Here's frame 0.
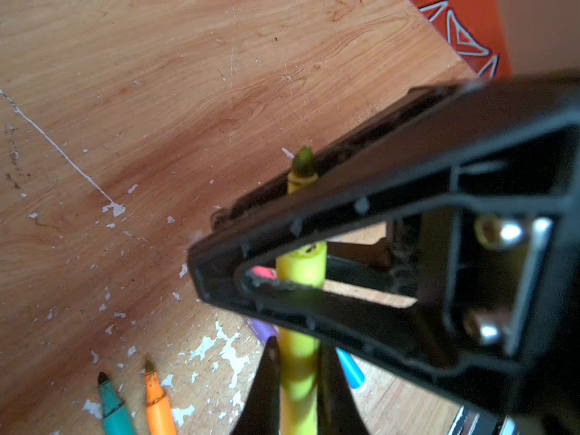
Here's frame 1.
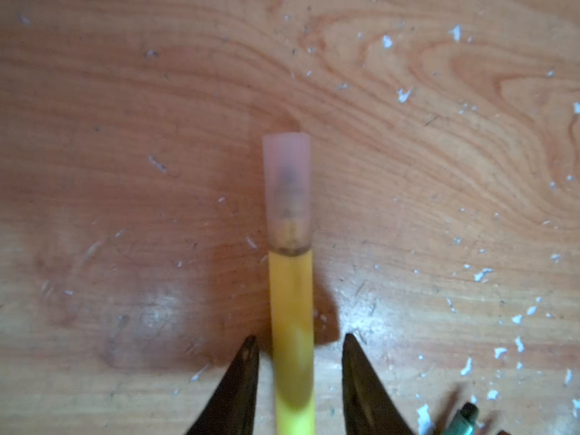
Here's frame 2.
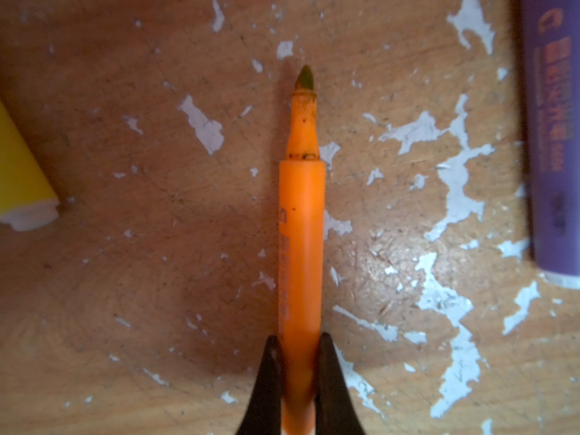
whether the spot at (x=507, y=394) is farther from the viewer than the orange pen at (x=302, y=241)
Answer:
yes
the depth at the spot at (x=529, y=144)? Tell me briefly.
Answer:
That's 8 centimetres.
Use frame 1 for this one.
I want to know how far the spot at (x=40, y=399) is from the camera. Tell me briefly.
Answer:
It's roughly 9 centimetres from the lens.
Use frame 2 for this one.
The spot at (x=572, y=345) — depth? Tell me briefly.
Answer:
The spot at (x=572, y=345) sits about 10 centimetres away.
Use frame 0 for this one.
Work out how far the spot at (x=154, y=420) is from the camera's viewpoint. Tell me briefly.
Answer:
Looks like 18 centimetres.
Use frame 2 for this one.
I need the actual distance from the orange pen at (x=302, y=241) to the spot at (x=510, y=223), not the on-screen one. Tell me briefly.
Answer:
Estimated: 8 centimetres.
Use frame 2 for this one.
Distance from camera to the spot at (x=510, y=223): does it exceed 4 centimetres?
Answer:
yes
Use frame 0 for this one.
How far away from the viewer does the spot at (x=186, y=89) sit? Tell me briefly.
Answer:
Looks like 26 centimetres.
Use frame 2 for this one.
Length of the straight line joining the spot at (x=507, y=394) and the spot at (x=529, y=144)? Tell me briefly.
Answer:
I get 10 centimetres.
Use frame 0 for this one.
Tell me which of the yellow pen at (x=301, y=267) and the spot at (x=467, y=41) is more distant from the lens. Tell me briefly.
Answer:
That would be the spot at (x=467, y=41).
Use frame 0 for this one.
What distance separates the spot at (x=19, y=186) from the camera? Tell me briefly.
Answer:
About 20 centimetres.
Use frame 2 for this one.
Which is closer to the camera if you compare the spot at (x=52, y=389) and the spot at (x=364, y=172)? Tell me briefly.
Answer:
Looks like the spot at (x=364, y=172).
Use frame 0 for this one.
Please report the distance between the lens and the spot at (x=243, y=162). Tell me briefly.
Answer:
26 centimetres or so.
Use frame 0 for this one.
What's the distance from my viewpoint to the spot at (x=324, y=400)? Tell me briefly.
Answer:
About 7 centimetres.
